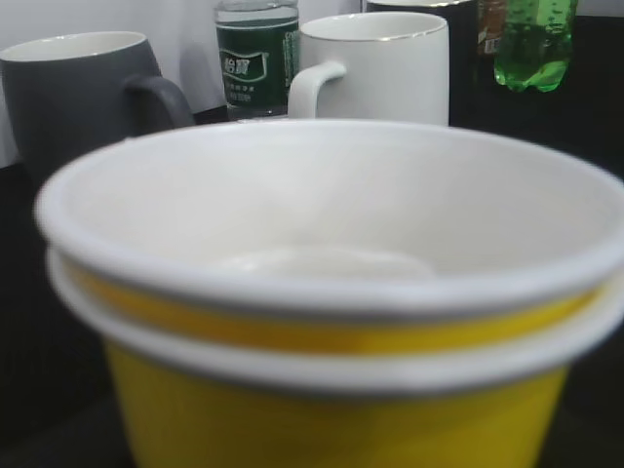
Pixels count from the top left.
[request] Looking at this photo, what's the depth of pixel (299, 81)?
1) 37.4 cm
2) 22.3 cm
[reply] 2
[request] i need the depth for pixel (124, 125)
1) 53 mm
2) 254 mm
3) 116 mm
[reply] 2
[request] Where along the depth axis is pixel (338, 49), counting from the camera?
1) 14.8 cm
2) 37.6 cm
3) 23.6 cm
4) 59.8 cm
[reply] 3
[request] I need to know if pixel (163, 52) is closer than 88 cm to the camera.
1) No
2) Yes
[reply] 2
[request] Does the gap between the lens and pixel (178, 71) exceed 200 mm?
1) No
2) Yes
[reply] 2
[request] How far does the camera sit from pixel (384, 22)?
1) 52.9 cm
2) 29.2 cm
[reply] 2
